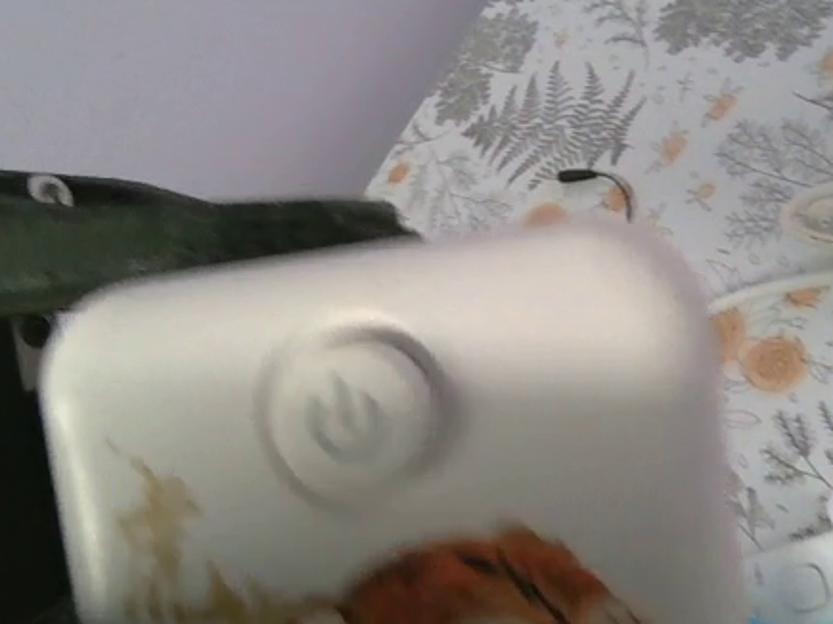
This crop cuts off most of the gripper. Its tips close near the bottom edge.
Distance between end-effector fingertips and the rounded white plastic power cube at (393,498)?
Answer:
40 mm
